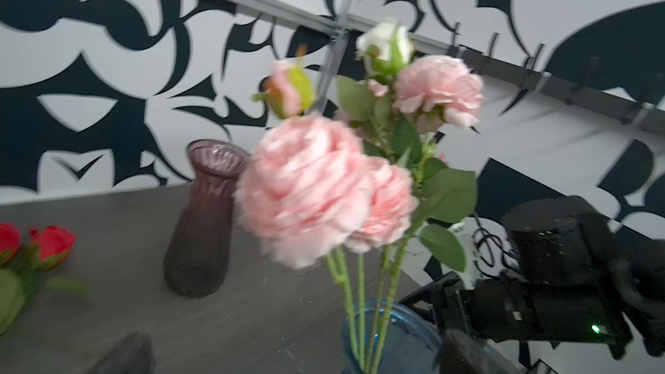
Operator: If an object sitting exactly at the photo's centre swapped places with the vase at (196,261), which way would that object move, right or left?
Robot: Left
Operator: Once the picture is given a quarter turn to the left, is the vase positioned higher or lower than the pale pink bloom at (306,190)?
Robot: Lower
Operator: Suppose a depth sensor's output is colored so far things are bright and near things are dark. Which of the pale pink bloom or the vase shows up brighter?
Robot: The vase
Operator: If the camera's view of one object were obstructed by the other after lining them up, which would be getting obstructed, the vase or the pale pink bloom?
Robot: The vase
